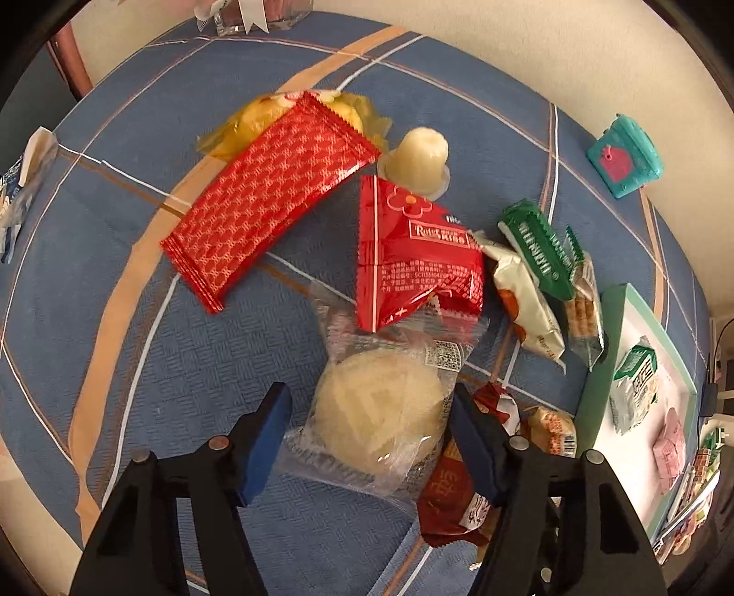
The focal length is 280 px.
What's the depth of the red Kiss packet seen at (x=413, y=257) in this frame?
108 mm
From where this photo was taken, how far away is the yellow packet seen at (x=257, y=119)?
121 mm
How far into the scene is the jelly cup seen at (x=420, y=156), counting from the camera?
138 mm
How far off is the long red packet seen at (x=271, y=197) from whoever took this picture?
122 mm
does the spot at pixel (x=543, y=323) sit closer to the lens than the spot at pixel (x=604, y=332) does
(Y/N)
Y
